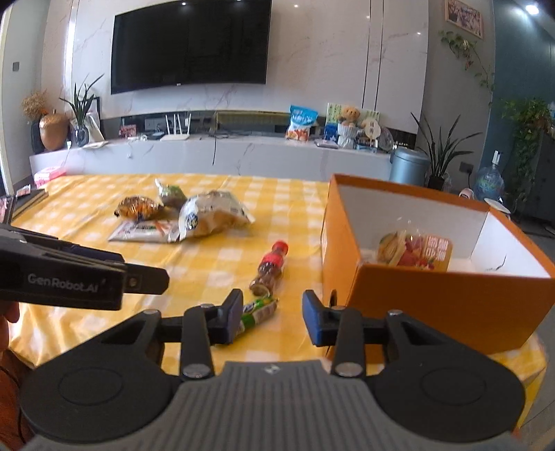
Operator: I want to know how far the packet @ (x=212, y=212) is from the camera.
(A) 20.5 cm (B) 129.9 cm (C) 37.9 cm (D) 70.2 cm
Robot: C
Operator: Could you tell me how long the packet @ (x=212, y=212) is in the real world?
(A) 3.1 cm (B) 5.8 cm (C) 10.6 cm (D) 1.7 cm
Robot: C
Operator: I need the width of the packet @ (x=212, y=212).
(A) 3.4 cm (B) 6.3 cm
Robot: B
Operator: Distance of the grey bin from the lens?
(A) 137.7 cm (B) 88.2 cm
Robot: A
